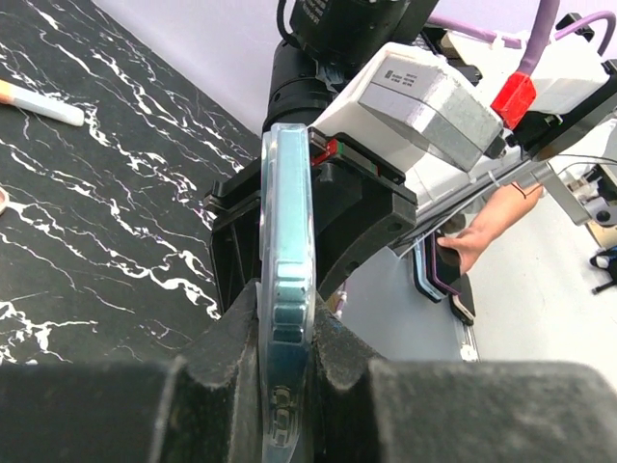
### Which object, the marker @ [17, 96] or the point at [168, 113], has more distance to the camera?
The point at [168, 113].

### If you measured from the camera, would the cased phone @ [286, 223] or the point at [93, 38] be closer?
The cased phone @ [286, 223].

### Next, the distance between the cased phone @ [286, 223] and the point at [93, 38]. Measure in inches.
25.1 in.

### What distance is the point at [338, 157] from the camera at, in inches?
7.3 in.

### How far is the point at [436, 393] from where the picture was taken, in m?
0.033 m.

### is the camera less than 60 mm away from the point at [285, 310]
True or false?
False.

